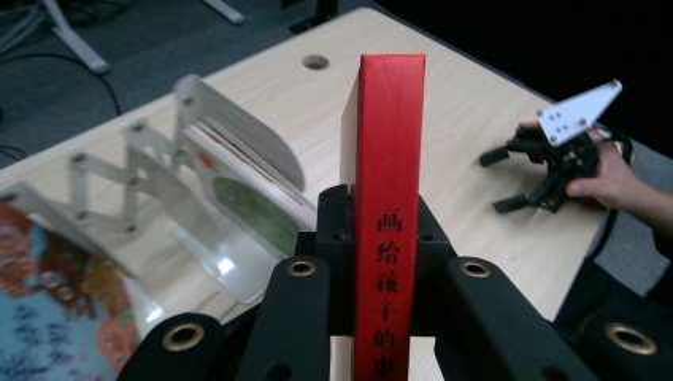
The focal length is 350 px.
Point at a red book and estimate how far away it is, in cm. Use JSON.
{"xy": [391, 78], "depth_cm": 6.6}
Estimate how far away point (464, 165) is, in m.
0.512
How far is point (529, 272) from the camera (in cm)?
41.7
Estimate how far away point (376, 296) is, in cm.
7.4
